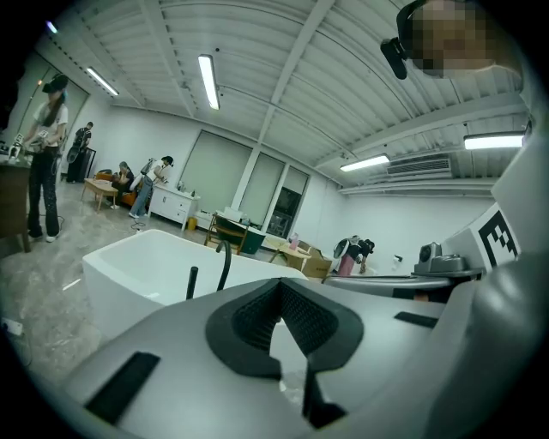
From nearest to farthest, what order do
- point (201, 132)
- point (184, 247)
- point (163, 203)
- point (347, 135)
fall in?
point (184, 247)
point (347, 135)
point (163, 203)
point (201, 132)

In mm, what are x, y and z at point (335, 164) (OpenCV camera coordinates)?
(1531, -1370, 3002)

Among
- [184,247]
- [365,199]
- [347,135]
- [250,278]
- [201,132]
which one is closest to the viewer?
[184,247]

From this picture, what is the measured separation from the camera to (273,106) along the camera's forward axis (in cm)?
165.8

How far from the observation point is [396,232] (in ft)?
7.389

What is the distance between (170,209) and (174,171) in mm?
1050

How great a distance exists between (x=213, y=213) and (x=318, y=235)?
10.282ft

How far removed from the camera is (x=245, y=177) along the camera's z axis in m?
3.234

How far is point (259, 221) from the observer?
139.95 inches

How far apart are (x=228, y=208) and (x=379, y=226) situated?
11.346 ft

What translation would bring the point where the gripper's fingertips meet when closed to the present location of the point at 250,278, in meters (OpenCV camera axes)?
(-0.246, 0.506, 1.009)

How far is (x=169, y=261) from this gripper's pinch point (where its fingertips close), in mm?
1224

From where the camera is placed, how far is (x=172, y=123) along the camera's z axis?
238.7cm

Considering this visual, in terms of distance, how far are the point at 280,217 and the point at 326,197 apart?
1612 millimetres

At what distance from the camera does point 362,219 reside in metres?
3.262

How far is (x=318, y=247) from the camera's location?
395.8cm

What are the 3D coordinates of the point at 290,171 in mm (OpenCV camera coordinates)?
(420, -1354, 3614)

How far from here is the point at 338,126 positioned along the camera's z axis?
1.831 meters

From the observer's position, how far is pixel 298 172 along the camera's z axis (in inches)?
145.62

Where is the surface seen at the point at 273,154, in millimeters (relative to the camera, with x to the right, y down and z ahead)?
(-73, -1749, 3383)

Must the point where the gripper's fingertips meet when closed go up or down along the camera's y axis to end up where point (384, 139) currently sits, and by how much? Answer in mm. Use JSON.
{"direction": "up", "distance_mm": 1227}

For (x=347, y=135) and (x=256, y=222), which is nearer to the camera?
(x=347, y=135)

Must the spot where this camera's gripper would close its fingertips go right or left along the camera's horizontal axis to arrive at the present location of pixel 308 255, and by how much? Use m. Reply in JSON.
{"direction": "right", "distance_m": 0.385}

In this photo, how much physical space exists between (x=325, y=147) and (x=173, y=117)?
393.6cm

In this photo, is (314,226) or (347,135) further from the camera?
(314,226)

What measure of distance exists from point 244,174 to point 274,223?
1564 mm

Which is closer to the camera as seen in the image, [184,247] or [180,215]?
[184,247]
